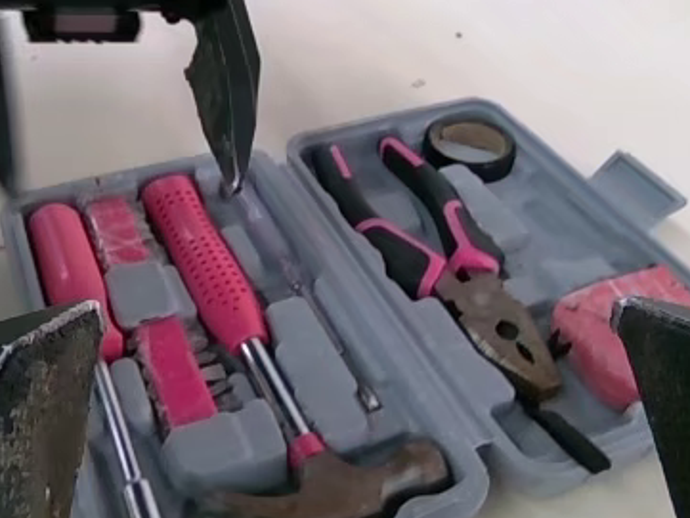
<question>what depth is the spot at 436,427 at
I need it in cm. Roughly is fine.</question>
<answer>around 25 cm</answer>
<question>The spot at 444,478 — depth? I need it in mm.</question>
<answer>around 237 mm</answer>
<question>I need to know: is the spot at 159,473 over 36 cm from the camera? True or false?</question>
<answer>false</answer>
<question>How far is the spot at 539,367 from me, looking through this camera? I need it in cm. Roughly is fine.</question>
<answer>around 27 cm</answer>
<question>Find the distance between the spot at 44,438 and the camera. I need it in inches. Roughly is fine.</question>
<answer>around 3 in</answer>
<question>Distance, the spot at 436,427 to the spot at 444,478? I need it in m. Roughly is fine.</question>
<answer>around 0.02 m</answer>
